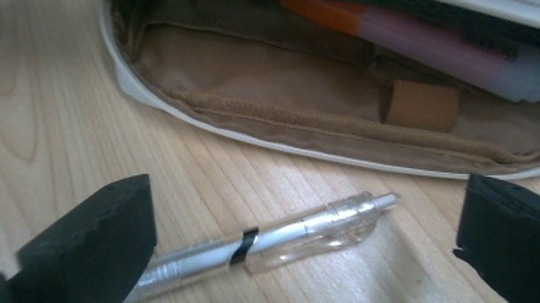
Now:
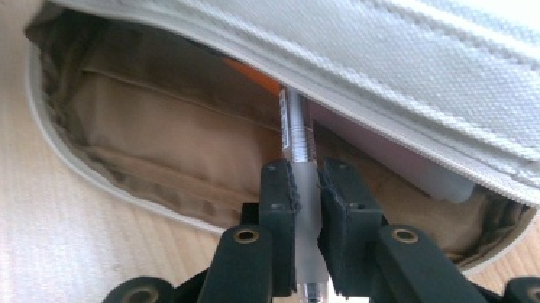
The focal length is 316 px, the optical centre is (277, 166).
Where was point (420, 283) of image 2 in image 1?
on the gripper
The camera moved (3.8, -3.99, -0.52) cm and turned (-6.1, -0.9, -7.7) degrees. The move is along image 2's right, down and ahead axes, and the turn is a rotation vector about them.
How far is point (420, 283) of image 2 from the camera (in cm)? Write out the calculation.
In image 1: it moves with the camera, so can't triangulate
Depth by eye ~ 5.3 cm
